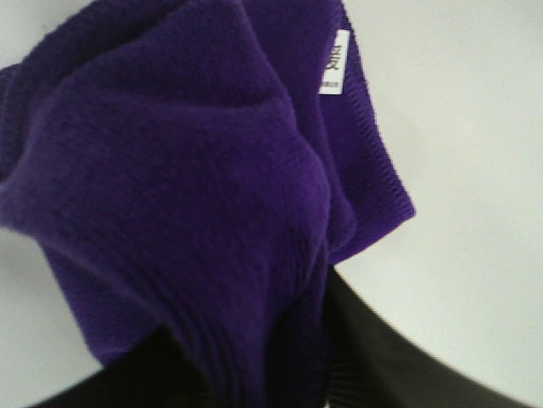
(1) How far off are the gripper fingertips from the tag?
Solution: 10.6 centimeters.
